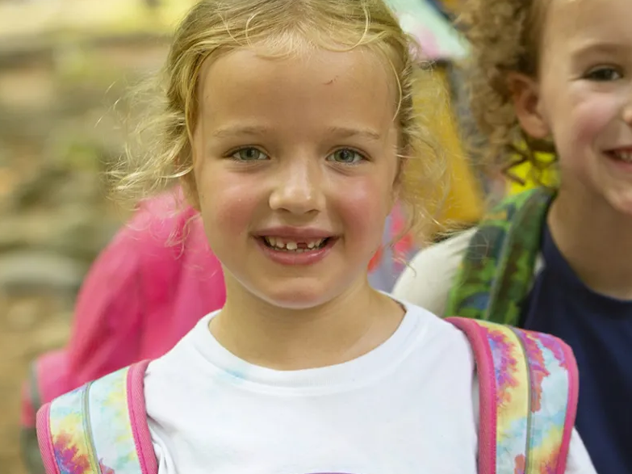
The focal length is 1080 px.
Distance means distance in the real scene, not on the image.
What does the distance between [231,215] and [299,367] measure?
200 millimetres

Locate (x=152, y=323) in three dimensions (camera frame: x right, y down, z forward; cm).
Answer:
(-28, 15, 186)

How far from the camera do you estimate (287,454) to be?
1.18 meters

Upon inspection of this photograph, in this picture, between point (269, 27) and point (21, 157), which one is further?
point (21, 157)

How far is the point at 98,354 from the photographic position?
190 centimetres

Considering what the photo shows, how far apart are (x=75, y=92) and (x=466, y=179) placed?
24.0ft

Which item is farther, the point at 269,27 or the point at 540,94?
the point at 540,94

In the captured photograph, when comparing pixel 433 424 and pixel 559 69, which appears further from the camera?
pixel 559 69

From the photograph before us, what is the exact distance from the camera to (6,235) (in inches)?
257

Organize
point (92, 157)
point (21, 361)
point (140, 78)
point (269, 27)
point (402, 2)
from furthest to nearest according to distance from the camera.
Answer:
point (92, 157)
point (21, 361)
point (402, 2)
point (140, 78)
point (269, 27)

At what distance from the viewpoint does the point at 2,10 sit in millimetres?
10087

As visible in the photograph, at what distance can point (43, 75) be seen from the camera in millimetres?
9782

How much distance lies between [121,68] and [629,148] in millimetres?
7287

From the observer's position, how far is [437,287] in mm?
1593

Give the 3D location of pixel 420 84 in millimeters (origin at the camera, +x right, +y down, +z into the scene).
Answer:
(139, -203, 1430)

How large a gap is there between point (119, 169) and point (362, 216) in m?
0.46

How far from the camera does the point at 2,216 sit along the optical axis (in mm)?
7011

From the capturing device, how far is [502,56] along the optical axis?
169cm

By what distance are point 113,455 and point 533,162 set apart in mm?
866

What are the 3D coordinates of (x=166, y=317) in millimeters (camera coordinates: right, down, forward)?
(-251, 136, 1842)

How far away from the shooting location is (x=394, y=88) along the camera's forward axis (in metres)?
1.25

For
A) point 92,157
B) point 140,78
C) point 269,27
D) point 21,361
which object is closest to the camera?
point 269,27

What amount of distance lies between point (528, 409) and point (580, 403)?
0.29 meters
